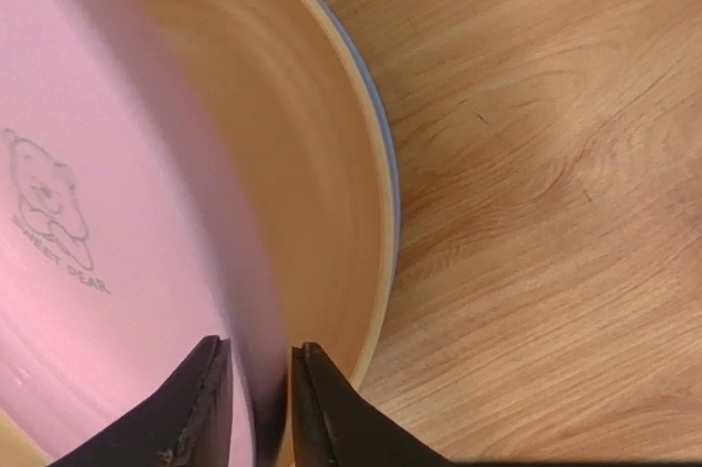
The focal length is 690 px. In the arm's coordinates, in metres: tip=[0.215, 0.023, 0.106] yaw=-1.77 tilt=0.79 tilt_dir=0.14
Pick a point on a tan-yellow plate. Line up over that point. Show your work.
Tan-yellow plate: at (241, 18)
Spot straight below the gripper: (335, 296)
Error right in the picture ≈ -0.032 m
Error up in the picture ≈ 0.088 m
Picture right, in the arm's axes = (cos(yaw), sin(yaw)) = (cos(-1.77), sin(-1.77)) = (-0.198, -0.980)
Picture up, in the arm's axes = (-sin(yaw), cos(yaw)) = (0.980, -0.198)
Move = error right × picture right + error up × picture up = -0.032 × (-0.198, -0.980) + 0.088 × (0.980, -0.198) = (0.093, 0.014) m
New position = tip + move = (0.215, 0.023) + (0.093, 0.014) = (0.308, 0.037) m
Distance to move = √(0.093² + 0.014²) = 0.094 m
Lined up before the move (within 0.02 m)? 0.094 ≥ 0.02, so no
